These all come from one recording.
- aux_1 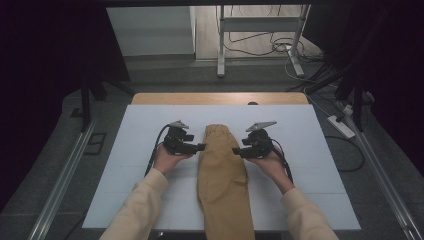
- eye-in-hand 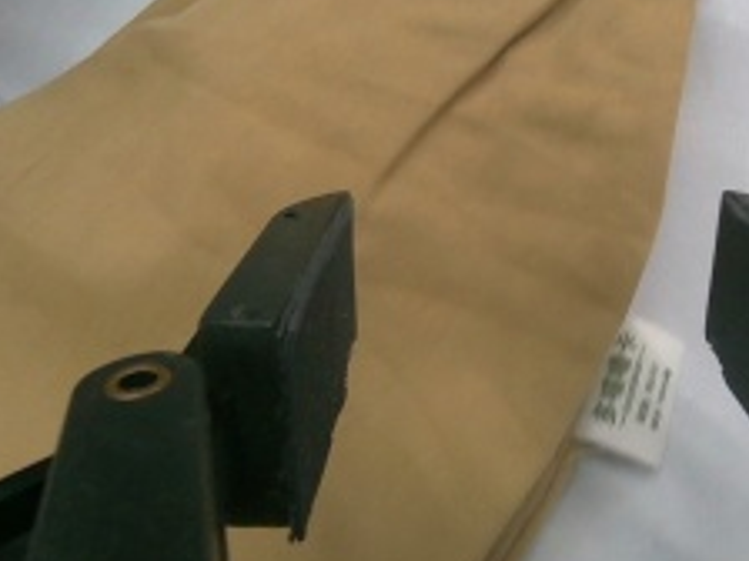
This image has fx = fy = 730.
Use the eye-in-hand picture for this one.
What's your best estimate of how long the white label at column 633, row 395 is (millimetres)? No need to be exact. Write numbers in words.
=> twenty-six millimetres
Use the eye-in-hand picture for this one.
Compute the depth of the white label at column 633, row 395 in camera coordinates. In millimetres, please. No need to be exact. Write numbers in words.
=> one hundred thirty-nine millimetres
